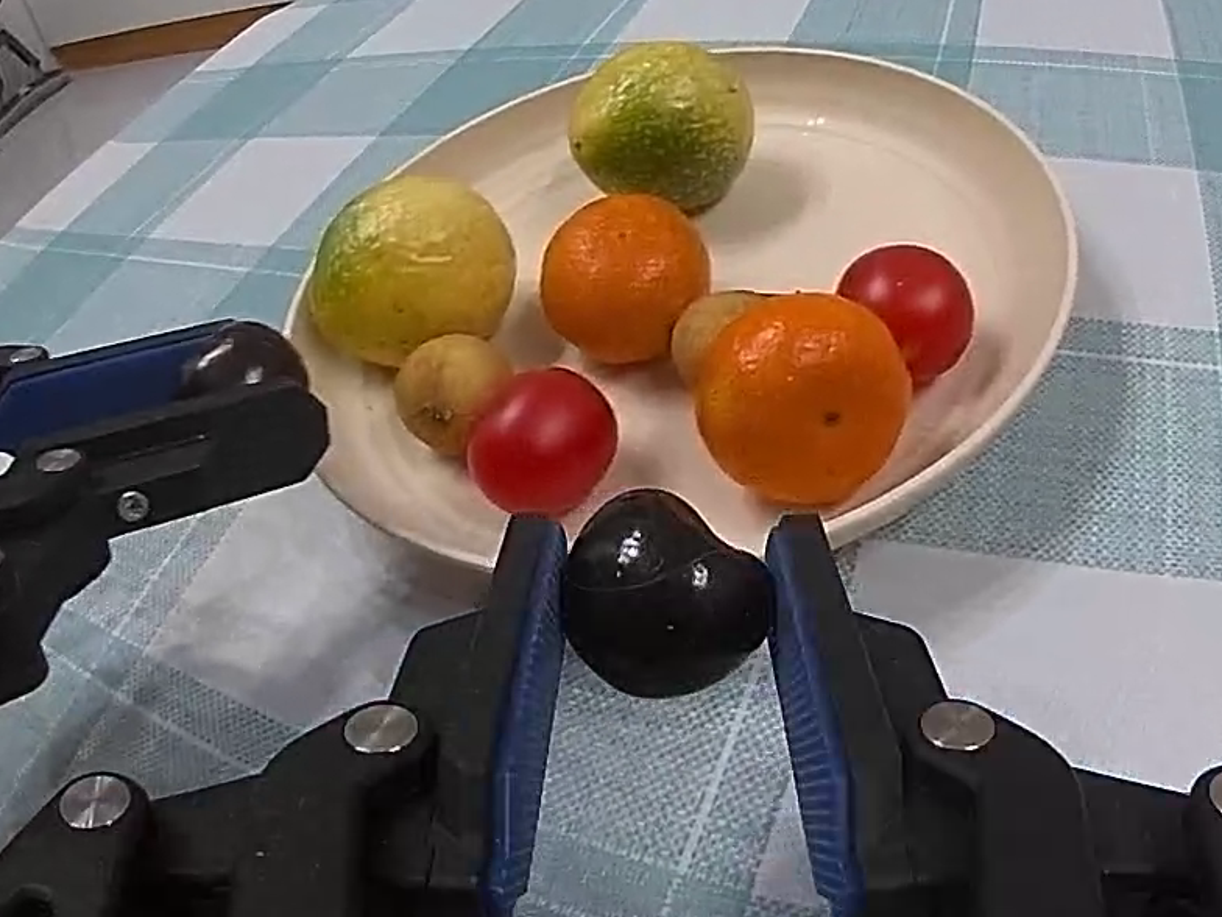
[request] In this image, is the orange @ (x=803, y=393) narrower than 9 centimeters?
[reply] yes
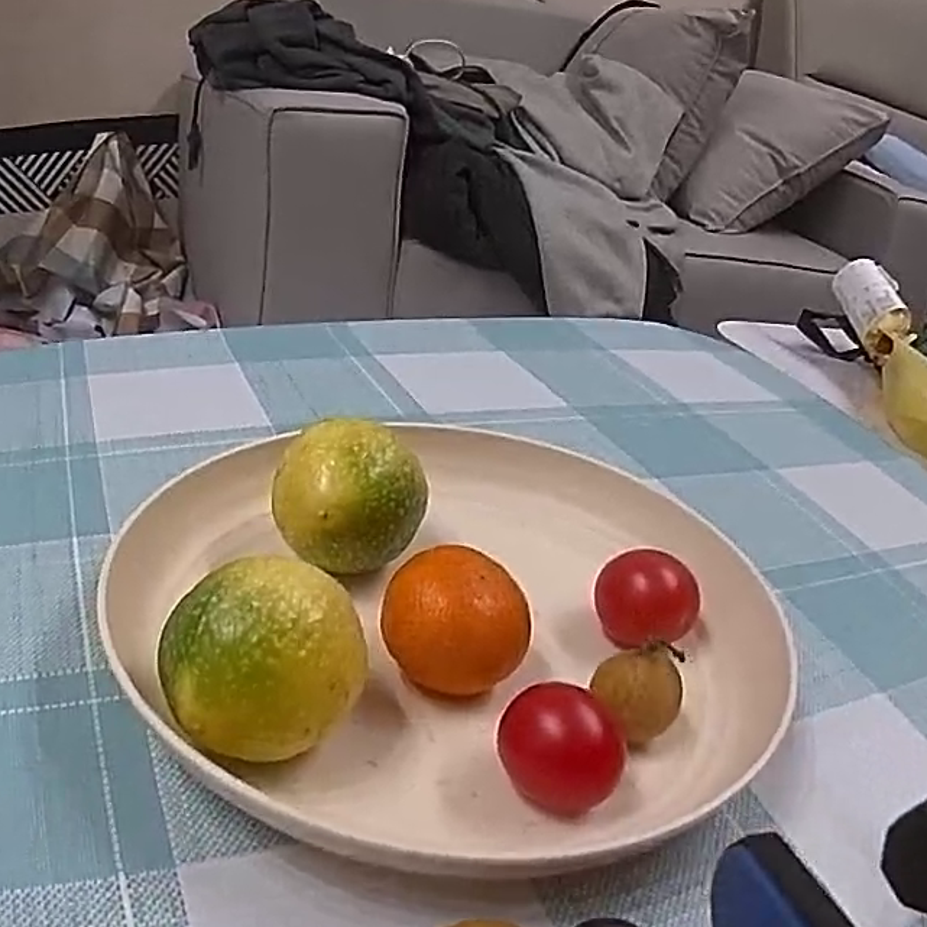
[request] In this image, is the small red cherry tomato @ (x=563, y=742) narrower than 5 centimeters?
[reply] yes
